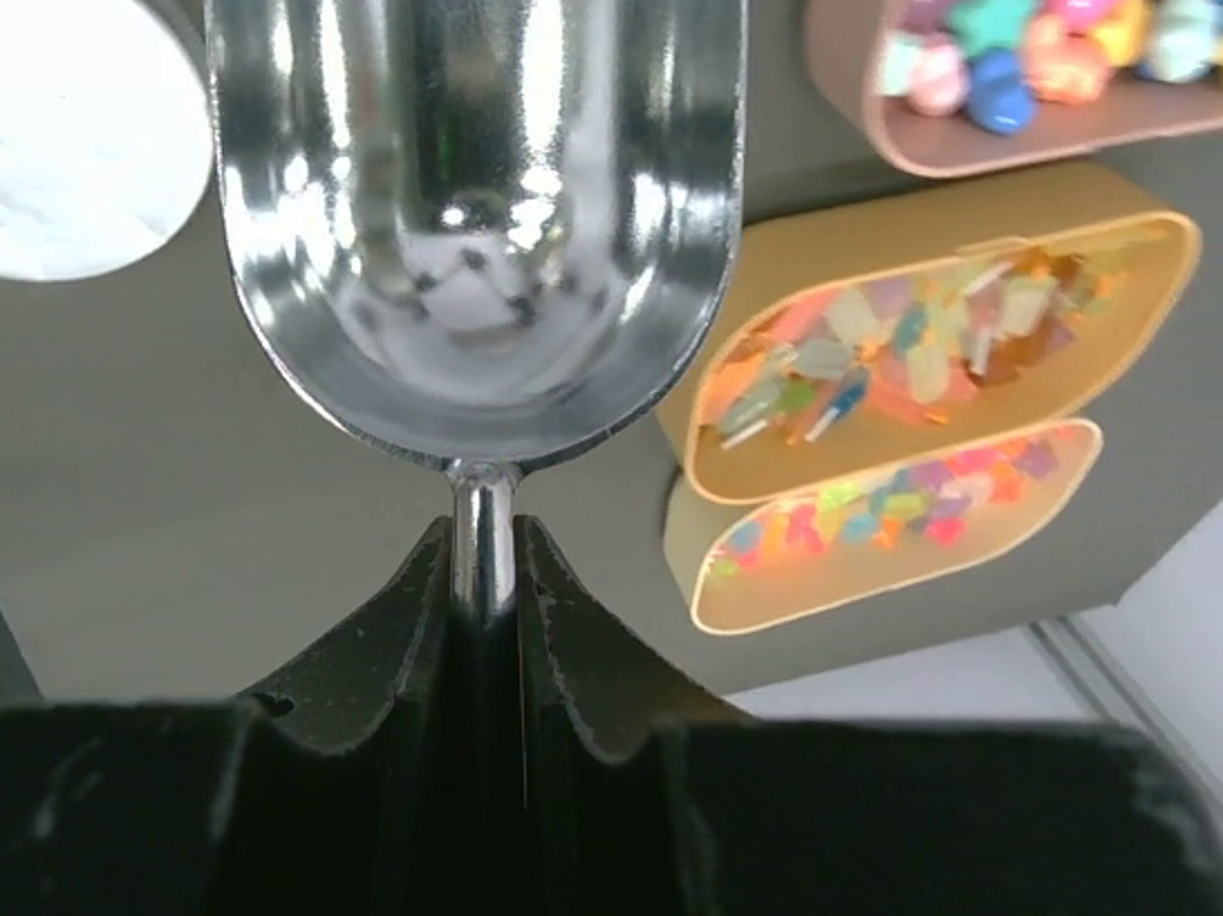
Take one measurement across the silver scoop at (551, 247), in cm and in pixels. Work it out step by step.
True span ≈ 5.9 cm
Endpoints: (229, 247), (735, 247)
Span in the image = 735 - 229 = 506 px
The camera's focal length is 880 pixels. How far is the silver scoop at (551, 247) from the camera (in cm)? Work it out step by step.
Depth = focal length * true span / span in the image = 880 * 5.9 / 506 = 10.3 cm
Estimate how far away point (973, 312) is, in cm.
31.4
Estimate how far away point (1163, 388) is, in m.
0.450
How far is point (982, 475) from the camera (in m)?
0.402
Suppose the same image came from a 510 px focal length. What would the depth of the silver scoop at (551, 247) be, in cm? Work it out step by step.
Depth = focal length * true span / span in the image = 510 * 5.9 / 506 = 5.9 cm
